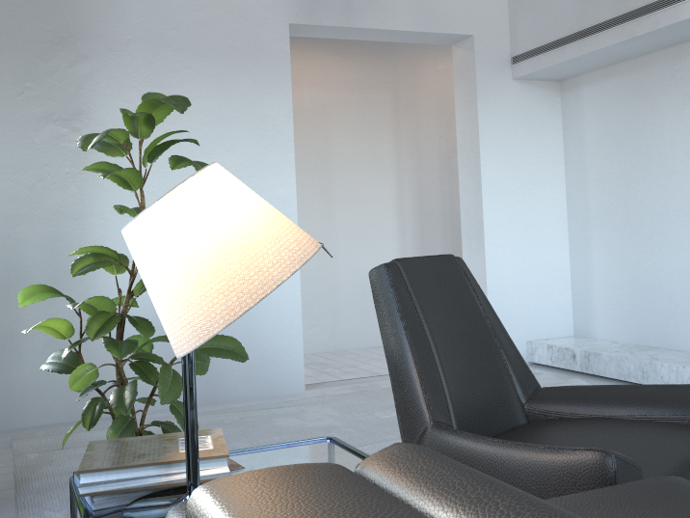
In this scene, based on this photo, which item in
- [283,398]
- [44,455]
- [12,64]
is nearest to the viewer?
[44,455]

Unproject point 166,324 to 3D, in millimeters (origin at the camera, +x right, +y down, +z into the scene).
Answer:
(-302, 110, 1475)

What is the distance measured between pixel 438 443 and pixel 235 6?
3566 mm

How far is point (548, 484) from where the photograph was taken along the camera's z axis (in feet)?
5.57

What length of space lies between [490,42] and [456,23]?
0.28 m

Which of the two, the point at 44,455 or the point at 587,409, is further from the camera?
the point at 44,455

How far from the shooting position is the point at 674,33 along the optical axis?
440 centimetres

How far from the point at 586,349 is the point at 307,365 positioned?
6.66 feet

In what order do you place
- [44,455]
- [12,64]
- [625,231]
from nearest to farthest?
[44,455], [12,64], [625,231]

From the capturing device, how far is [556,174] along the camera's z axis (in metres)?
5.71

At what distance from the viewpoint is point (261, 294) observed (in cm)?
140

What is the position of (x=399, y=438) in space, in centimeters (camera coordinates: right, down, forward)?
(23, 76, 369)

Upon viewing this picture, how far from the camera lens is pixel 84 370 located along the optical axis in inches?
95.3

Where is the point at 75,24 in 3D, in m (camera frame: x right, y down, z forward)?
(-1.44, -1.25, 4.58)

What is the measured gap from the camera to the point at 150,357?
2.47 metres

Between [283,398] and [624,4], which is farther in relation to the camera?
[283,398]

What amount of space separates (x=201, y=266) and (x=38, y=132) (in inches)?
136

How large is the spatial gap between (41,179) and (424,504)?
13.3ft

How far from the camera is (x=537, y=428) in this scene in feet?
7.41

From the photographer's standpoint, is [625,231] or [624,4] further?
[625,231]

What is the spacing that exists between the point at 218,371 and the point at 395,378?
2.86m

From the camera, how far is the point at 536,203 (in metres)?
5.65

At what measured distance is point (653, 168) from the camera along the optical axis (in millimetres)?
4928
